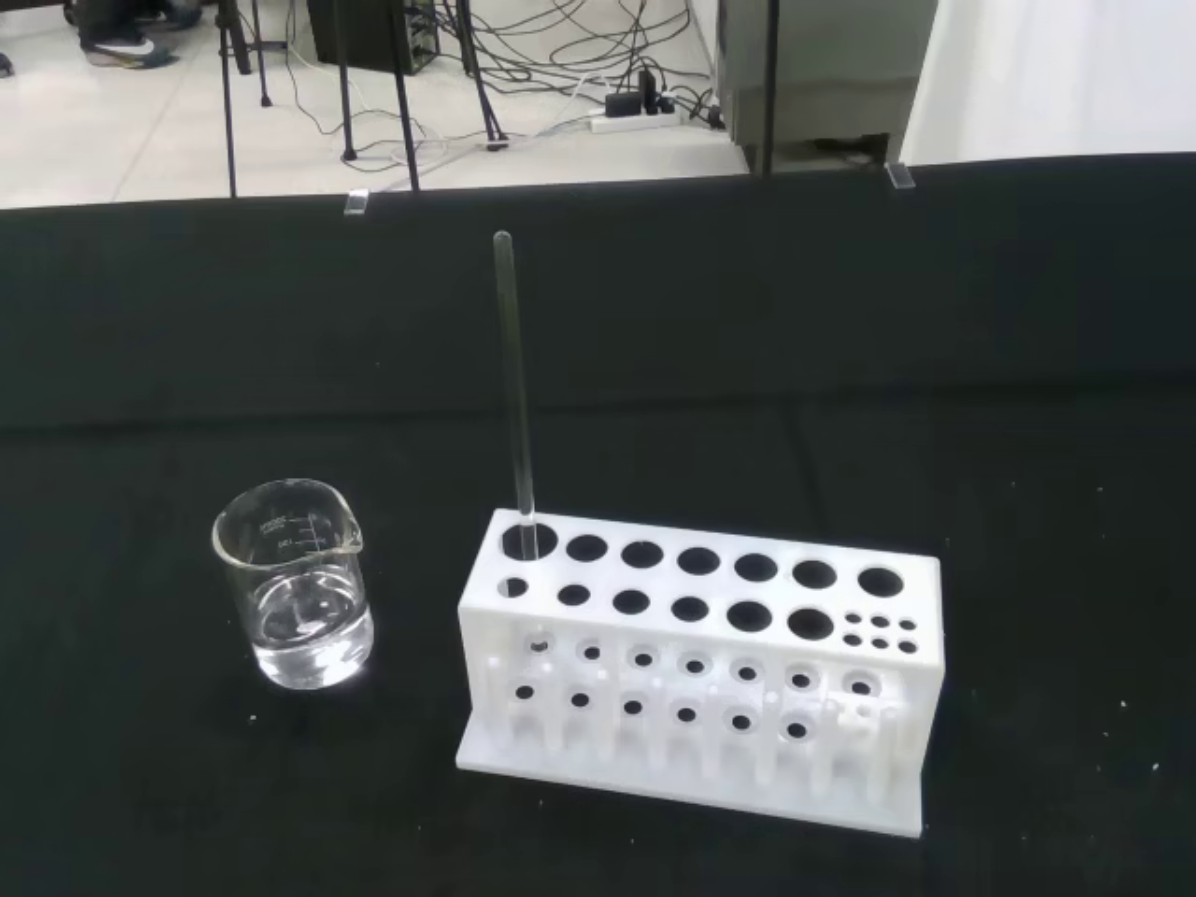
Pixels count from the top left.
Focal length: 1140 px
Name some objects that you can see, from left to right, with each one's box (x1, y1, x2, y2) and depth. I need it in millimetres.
shoe: [80, 30, 174, 69], 3245 mm
clear glass beaker: [211, 478, 374, 690], 632 mm
glass stirring rod: [493, 232, 538, 561], 505 mm
white power strip: [591, 112, 684, 135], 2850 mm

